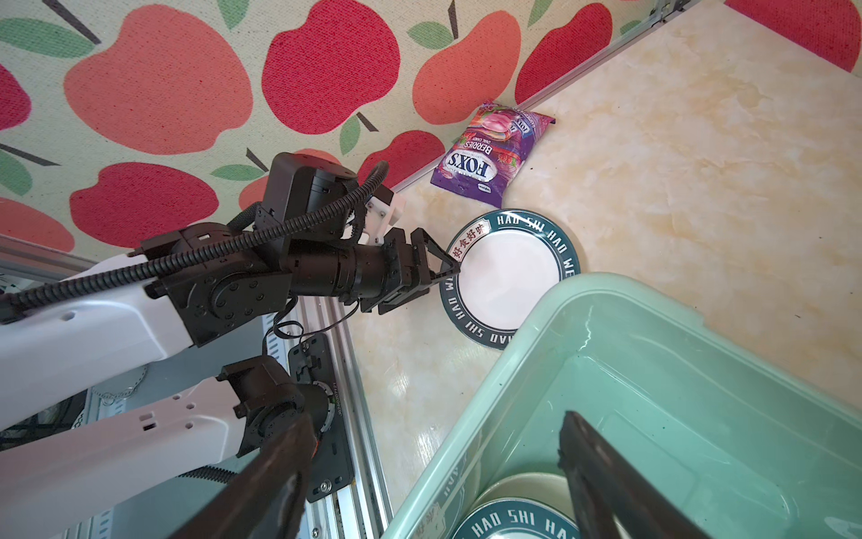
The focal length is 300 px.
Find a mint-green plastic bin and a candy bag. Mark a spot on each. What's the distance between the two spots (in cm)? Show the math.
Mint-green plastic bin: pixel (743, 444), depth ≈ 24.6 cm
Candy bag: pixel (477, 169), depth ≈ 45.8 cm
Gap across the image ≈ 32.8 cm
Depth gap = 45.8 - 24.6 = 21.2 cm
Straight-line distance = sqrt(gap across the image^2 + depth gap^2) = sqrt(32.8^2 + 21.2^2) = 39.1 cm
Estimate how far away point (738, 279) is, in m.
0.33
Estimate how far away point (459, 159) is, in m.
0.48
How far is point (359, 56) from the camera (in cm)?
39.9
